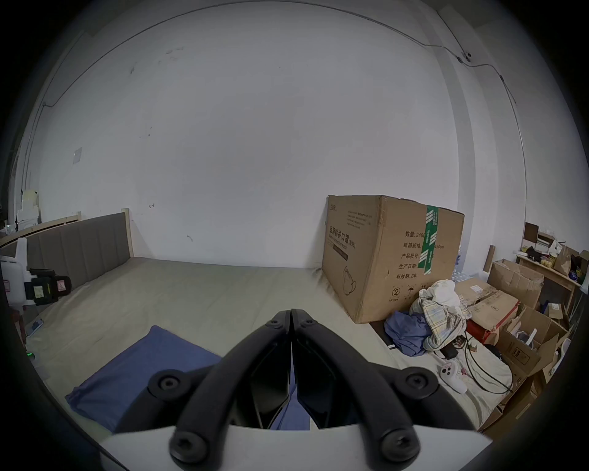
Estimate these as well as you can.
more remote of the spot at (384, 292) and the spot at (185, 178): spot at (185, 178)
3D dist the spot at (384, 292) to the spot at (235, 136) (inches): 46
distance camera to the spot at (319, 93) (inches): 37
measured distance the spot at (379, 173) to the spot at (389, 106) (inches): 24
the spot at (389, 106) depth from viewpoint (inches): 39
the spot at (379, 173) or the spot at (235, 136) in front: spot at (235, 136)
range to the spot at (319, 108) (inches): 38
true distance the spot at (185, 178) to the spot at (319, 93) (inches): 43
